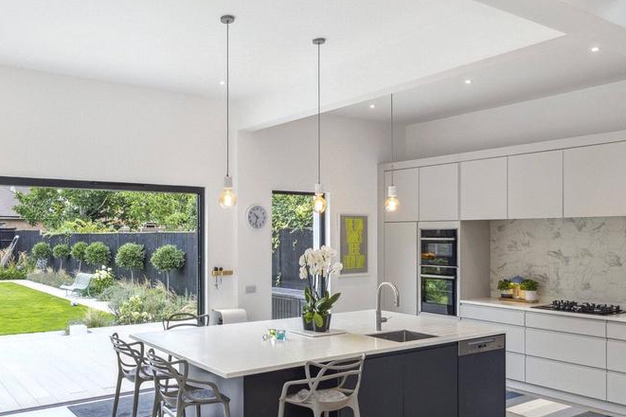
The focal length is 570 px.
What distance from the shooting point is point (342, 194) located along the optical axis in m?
6.92

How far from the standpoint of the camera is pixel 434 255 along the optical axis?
21.4 ft

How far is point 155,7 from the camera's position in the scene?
362 cm

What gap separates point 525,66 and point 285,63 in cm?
200

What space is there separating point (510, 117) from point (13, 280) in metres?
5.26

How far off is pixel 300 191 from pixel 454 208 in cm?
170

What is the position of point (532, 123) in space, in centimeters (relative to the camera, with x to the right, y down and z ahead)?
(225, -86, 618)

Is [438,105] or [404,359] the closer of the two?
[404,359]

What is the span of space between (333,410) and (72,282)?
314 cm

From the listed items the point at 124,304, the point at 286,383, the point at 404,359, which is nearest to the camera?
the point at 286,383

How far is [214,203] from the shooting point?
19.5 ft

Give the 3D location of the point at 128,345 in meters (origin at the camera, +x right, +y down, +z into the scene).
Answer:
(-1.14, 0.85, 3.41)

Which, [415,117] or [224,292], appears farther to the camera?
[415,117]

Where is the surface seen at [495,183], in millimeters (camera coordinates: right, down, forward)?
(1844, -245, 6026)

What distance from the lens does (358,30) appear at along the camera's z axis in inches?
167

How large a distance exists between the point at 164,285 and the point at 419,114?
3521mm

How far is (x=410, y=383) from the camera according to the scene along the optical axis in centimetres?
373

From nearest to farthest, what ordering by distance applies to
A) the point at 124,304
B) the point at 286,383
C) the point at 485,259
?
the point at 286,383, the point at 124,304, the point at 485,259

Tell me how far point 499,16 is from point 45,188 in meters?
3.91

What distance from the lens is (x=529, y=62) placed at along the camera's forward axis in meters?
4.90

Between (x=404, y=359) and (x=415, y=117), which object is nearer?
(x=404, y=359)

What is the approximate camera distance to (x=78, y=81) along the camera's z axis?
5.08 metres

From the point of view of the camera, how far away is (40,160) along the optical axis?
15.9 ft
